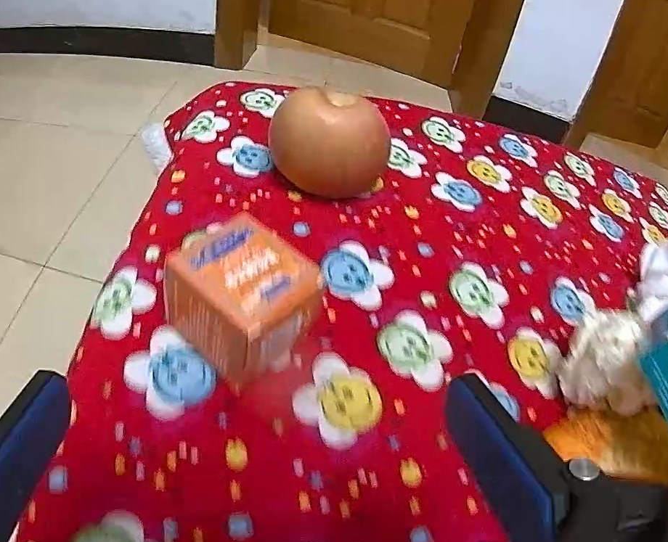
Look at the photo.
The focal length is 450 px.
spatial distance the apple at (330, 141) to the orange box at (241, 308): 126 mm
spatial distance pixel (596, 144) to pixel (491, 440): 2043 mm
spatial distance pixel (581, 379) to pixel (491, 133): 246 mm
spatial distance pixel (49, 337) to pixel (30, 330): 48 mm
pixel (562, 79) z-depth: 1333 mm
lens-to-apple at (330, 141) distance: 243 mm
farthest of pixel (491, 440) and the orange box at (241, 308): the orange box at (241, 308)
